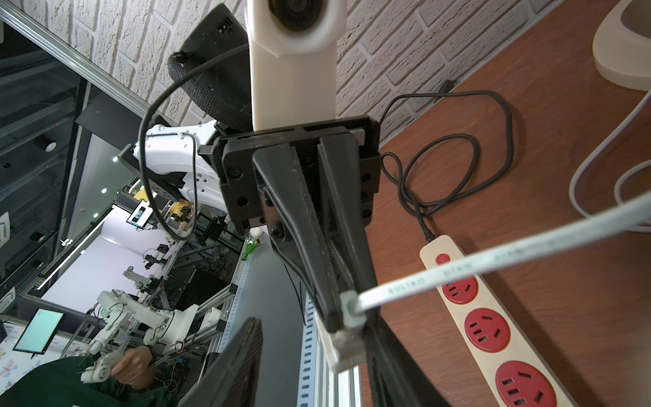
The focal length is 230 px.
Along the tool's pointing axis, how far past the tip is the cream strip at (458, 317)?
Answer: 4.0 in.
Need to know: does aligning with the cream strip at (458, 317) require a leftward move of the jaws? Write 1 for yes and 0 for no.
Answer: 0
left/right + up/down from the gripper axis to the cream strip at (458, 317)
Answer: Right: 5.9 in, down: 4.9 in.
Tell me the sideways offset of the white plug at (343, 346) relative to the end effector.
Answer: Right: 0.4 in.
